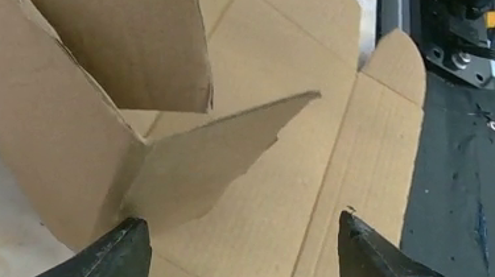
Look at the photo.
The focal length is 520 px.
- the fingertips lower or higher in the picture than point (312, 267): Higher
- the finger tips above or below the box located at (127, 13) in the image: Below
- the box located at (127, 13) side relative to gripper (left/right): Left
